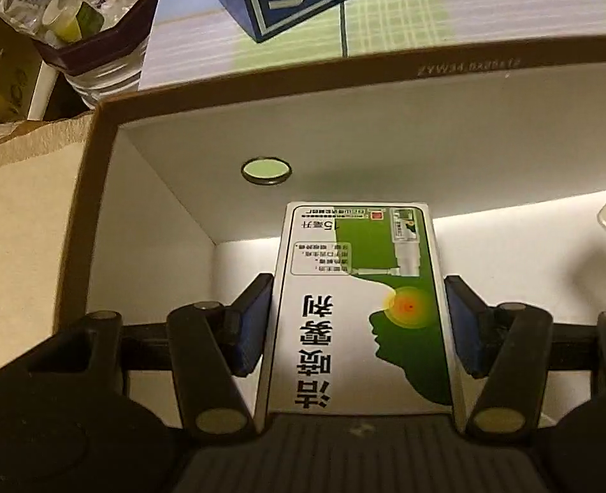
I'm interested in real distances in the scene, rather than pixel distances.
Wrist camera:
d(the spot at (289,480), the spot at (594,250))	209 mm
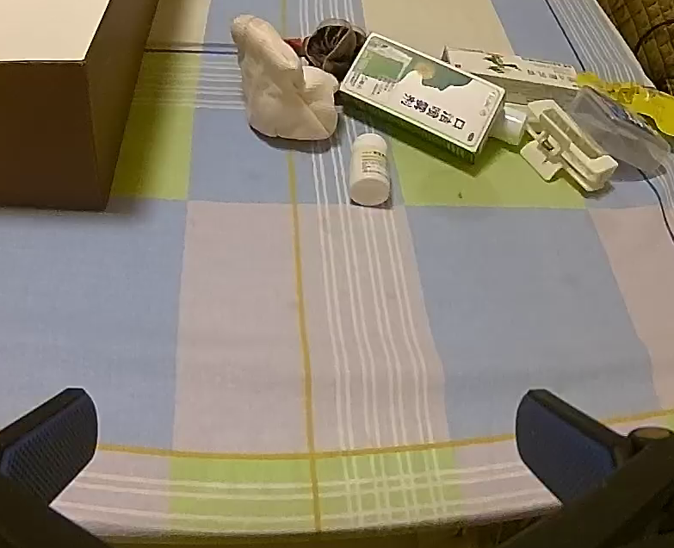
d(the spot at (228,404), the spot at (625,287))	281 mm
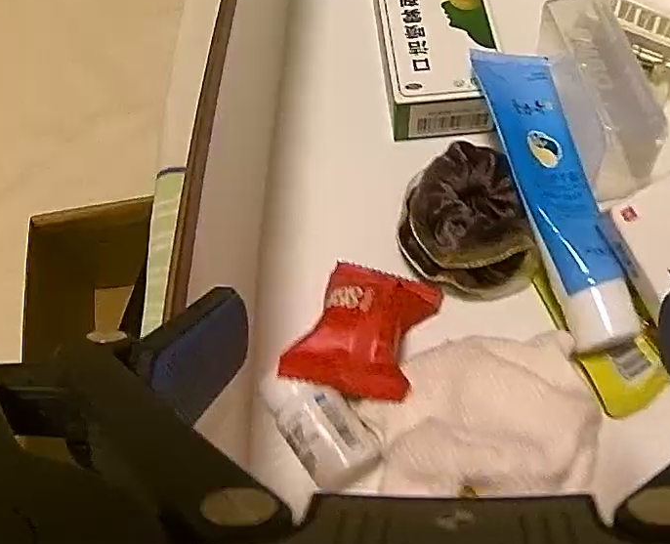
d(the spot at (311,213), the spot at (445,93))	81 mm
